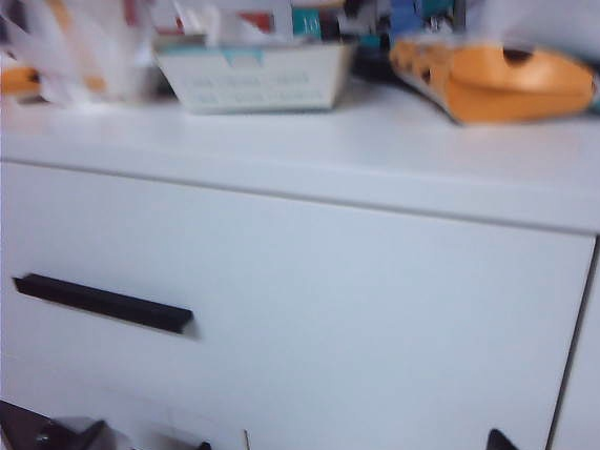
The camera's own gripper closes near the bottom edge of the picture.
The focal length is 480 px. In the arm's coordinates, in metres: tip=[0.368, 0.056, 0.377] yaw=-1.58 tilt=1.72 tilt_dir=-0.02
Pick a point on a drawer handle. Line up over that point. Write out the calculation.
Drawer handle: pixel (139, 310)
Spot straight below the gripper: (297, 436)
Gap right in the picture ≈ -0.130 m
Gap up in the picture ≈ 0.196 m
Picture right, in the arm's axes = (cos(yaw), sin(yaw)) = (cos(-1.58), sin(-1.58)) = (-0.009, -1.000)
Picture up, in the arm's axes = (-sin(yaw), cos(yaw)) = (1.000, -0.009)
Move = gap right × picture right + gap up × picture up = -0.130 × (-0.009, -1.000) + 0.196 × (1.000, -0.009) = (0.197, 0.128) m
Target = tip + move = (0.368, 0.056) + (0.197, 0.128) = (0.565, 0.184) m
Length of the move = √(0.197² + 0.128²) = 0.235 m
Lined up before moving (within 0.02 m)? 0.235 ≥ 0.02, so no
